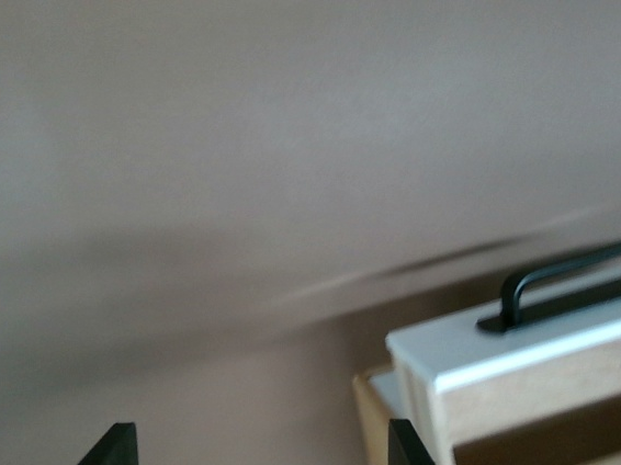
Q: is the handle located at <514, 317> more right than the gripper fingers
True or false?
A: true
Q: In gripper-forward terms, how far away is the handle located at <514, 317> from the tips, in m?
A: 0.129
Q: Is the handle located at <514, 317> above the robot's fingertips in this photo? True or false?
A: true
